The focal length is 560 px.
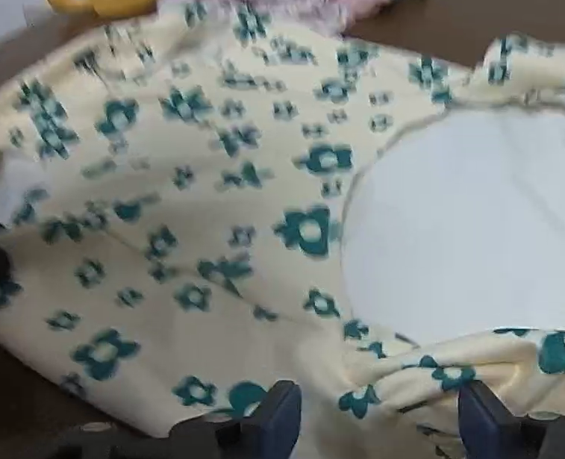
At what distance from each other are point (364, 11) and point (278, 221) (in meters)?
0.30

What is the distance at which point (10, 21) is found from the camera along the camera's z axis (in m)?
1.40

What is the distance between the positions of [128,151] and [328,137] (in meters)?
0.12

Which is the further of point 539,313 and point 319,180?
point 319,180

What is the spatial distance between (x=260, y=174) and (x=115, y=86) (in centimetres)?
15.0

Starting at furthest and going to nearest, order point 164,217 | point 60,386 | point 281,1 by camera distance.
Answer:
point 281,1 > point 164,217 > point 60,386

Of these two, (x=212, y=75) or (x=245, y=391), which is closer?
(x=245, y=391)

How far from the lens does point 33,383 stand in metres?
0.21

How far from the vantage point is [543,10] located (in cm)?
49.1

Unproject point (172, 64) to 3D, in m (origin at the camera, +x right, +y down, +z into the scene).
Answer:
(-0.084, -0.120, 0.396)

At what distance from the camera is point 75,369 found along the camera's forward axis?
0.20 meters

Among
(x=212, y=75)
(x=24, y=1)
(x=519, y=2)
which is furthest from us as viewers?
(x=24, y=1)

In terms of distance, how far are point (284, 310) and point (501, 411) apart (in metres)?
0.12

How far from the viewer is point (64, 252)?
0.26 m

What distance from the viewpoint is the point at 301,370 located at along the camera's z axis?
19.1cm

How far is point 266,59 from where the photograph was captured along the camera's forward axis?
40.0 centimetres

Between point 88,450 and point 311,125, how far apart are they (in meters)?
0.27

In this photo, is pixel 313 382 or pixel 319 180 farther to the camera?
pixel 319 180

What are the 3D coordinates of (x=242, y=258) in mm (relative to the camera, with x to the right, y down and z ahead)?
(-18, 12, 243)

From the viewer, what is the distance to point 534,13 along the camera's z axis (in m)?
0.48

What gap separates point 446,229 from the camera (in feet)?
0.82

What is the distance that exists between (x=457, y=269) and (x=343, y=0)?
1.076ft

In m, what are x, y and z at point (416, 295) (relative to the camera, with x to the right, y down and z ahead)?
(0.054, 0.027, 0.221)
